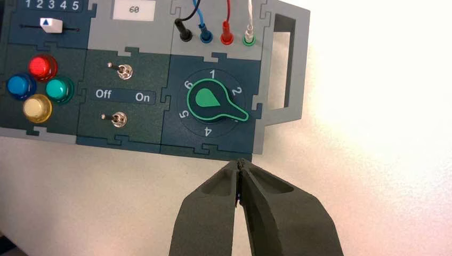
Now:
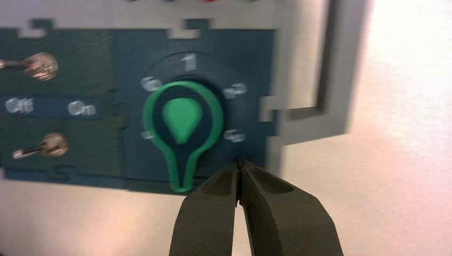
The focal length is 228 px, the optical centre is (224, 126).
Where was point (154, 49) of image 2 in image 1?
[193, 66]
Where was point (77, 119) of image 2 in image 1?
[138, 104]
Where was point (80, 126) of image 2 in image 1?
[139, 109]
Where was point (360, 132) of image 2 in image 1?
[321, 142]
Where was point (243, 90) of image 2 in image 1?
[242, 91]
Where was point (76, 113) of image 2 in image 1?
[138, 100]
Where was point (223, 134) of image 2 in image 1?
[229, 116]
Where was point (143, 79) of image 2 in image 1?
[184, 82]
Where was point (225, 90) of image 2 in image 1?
[232, 90]
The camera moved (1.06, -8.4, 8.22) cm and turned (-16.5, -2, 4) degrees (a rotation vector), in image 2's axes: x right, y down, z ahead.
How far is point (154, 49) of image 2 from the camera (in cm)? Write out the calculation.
In image 1: (193, 66)
Lens distortion: small
Corrected for the turn = (193, 66) rotated by (16.5, 2, -4) degrees = (191, -9)
Disparity in y = -9 − 49 = -58 px
Pixels from centre = -9 − 126 = -135 px
Depth = (focal length × move down − pixels from centre × move ahead) ÷ disparity = (228 × (-8.4) − (-135) × 8.22) ÷ (-58) = (-1915.2 − (-1109.7)) ÷ (-58) = -805.5 ÷ (-58) = 13.9 cm
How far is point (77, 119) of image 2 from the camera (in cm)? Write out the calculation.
In image 1: (138, 104)
Lens distortion: small
Corrected for the turn = (138, 104) rotated by (16.5, 2, -4) degrees = (138, 41)
Disparity in y = 41 − 119 = -78 px
Pixels from centre = 41 − 126 = -85 px
Depth = (focal length × move down − pixels from centre × move ahead) ÷ disparity = (228 × (-8.4) − (-85) × 8.22) ÷ (-78) = (-1915.2 − (-698.7)) ÷ (-78) = -1216.5 ÷ (-78) = 15.6 cm
